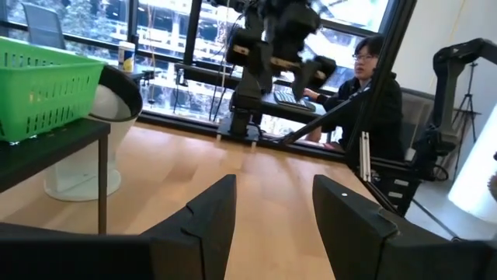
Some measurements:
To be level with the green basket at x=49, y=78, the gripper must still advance 0.10 metres.
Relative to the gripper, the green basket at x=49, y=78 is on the left.
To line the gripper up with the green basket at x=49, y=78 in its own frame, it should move 0.16 metres left and 0.04 metres up.
